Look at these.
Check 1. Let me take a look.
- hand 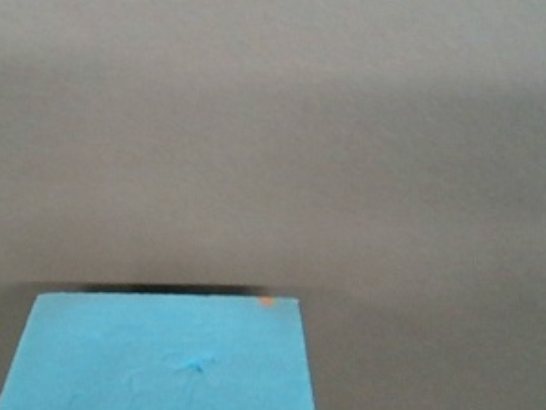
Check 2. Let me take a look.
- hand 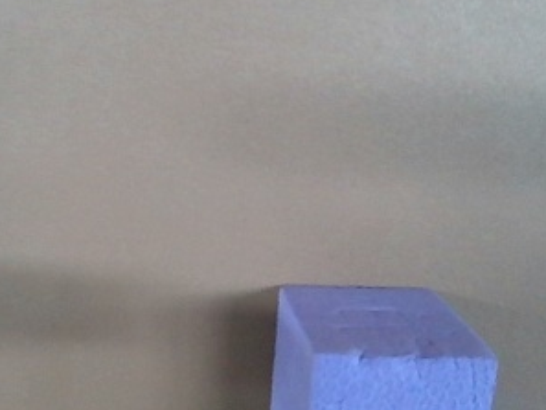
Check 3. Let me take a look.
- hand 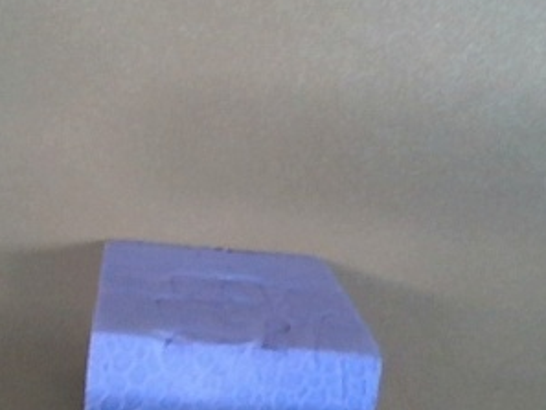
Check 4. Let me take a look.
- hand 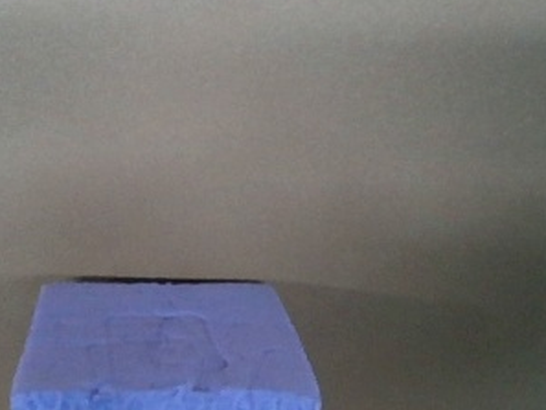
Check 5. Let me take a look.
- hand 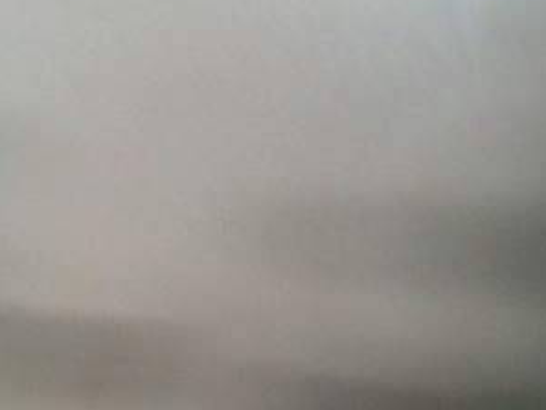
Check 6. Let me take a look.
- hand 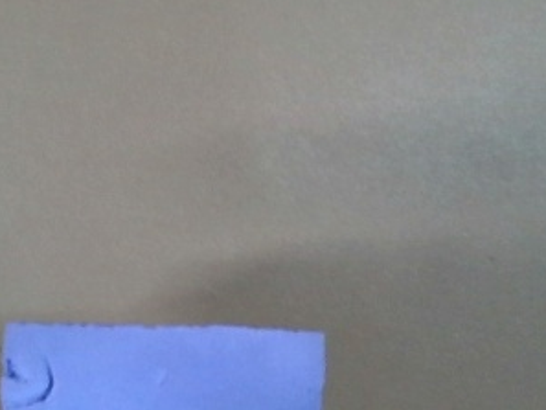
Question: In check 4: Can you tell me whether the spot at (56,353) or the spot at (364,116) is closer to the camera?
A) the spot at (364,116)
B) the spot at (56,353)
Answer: B)

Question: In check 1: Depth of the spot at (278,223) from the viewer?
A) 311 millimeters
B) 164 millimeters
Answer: B)

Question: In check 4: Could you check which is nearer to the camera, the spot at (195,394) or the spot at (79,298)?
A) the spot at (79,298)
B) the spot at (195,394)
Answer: B)

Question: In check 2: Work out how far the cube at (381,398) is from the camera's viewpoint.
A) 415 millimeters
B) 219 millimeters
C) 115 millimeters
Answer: B)

